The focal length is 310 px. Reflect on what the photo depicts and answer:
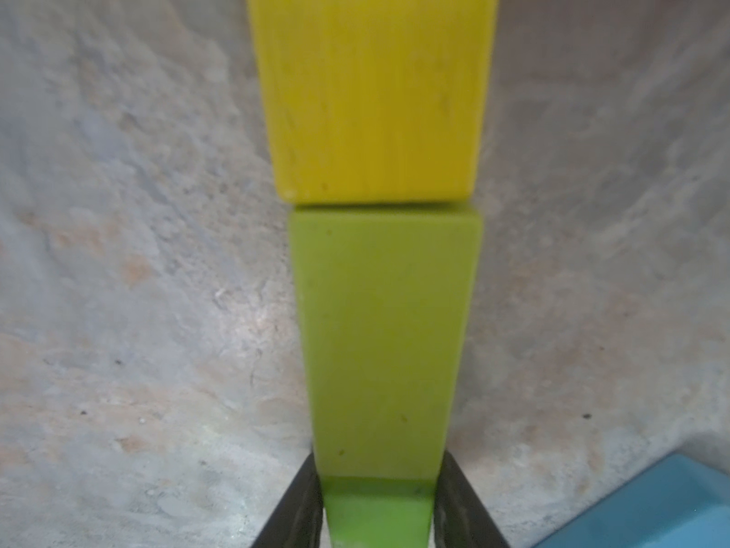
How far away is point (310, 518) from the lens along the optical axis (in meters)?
0.070

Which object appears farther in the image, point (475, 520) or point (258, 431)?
point (258, 431)

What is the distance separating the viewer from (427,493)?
2.96 inches

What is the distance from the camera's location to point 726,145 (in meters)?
0.053

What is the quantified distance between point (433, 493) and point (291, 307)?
0.187ft

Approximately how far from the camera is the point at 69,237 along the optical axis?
0.223 ft

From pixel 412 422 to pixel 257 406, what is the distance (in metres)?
0.046

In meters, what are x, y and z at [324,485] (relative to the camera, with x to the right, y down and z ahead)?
(-0.010, 0.050, 0.076)

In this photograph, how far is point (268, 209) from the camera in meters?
0.062

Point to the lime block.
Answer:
(384, 342)

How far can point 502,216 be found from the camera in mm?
60

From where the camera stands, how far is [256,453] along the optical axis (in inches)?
3.75

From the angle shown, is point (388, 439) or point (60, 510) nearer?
point (388, 439)

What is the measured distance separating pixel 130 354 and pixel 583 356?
0.378 ft

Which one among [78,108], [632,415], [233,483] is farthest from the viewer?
[233,483]

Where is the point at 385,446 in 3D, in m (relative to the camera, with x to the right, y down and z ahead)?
(0.005, 0.037, 0.068)

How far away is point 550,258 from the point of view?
6.3cm

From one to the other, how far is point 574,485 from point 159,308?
0.431 ft
